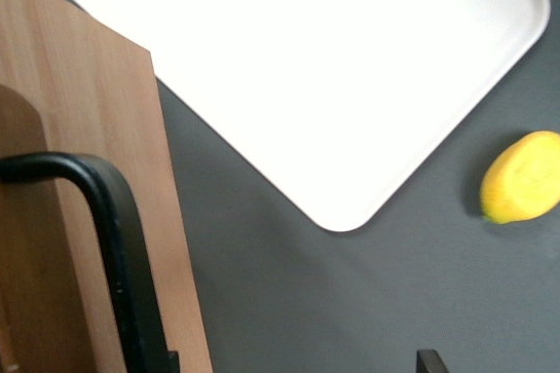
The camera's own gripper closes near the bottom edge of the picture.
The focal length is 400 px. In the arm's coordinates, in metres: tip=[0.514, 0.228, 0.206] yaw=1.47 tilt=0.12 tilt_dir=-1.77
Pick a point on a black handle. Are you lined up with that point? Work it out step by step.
Black handle: pixel (121, 282)
Where the gripper would land: (340, 249)
Offset right in the image ≈ -0.037 m
Offset up in the image ≈ 0.042 m, after correcting for the viewing angle (in raw pixels, the point is below the landing spot)
Image right, in the arm's axes = (cos(yaw), sin(yaw)) = (cos(1.47), sin(1.47)) = (0.101, 0.995)
Image up, in the arm's axes = (-sin(yaw), cos(yaw)) = (-0.995, 0.101)
Move = offset right · image right + offset up · image up = -0.037 · (0.101, 0.995) + 0.042 · (-0.995, 0.101) = (-0.046, -0.033) m
Target = tip + move = (0.514, 0.228) + (-0.046, -0.033) = (0.468, 0.195) m
Distance to move = √((-0.046)² + (-0.033)²) = 0.057 m
Lined up (within 0.02 m)? 0.057 ≥ 0.02, so no
